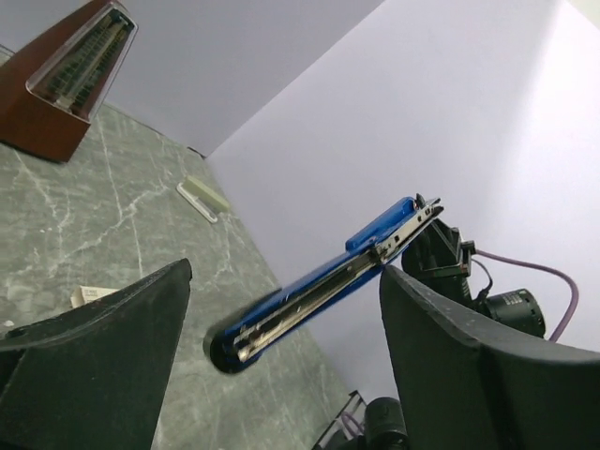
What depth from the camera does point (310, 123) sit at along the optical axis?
3.045 feet

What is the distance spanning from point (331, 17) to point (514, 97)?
44.9 centimetres

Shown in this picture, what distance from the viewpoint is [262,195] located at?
3.113 feet

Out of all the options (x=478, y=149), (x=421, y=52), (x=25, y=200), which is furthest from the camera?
(x=421, y=52)

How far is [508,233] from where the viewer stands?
2.415 feet

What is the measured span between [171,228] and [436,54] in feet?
2.295

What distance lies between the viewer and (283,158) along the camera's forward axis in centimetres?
94.1

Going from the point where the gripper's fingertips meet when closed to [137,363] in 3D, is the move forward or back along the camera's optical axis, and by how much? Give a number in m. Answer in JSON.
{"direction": "back", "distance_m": 0.045}

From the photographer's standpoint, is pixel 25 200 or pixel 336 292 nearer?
pixel 336 292

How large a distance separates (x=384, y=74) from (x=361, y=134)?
15.5 centimetres

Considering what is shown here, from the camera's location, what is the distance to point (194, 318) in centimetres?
50.8

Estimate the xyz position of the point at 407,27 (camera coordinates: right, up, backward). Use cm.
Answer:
(26.0, 47.8, -87.0)

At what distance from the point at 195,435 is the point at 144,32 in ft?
2.202

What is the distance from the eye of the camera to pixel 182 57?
0.752 m

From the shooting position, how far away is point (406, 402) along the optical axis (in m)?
0.111

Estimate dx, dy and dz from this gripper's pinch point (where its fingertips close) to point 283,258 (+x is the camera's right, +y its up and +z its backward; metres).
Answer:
(-0.031, -0.058, -0.751)

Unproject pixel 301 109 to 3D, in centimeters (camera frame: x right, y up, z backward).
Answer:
(0.7, 30.4, -94.3)

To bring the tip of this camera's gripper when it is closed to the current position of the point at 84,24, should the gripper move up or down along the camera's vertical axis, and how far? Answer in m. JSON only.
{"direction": "up", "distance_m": 0.244}

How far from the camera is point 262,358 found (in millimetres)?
584

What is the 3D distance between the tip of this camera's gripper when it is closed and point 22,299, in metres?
0.296

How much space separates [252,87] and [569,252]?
0.779m

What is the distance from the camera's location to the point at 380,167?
850 mm

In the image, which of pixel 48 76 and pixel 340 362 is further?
pixel 340 362

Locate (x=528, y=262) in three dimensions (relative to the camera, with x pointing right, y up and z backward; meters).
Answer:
(0.450, -0.070, -0.713)

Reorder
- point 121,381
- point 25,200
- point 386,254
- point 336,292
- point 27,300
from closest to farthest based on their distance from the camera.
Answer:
point 121,381 → point 336,292 → point 386,254 → point 27,300 → point 25,200

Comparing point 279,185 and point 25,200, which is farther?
point 279,185

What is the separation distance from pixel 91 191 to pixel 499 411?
547 mm
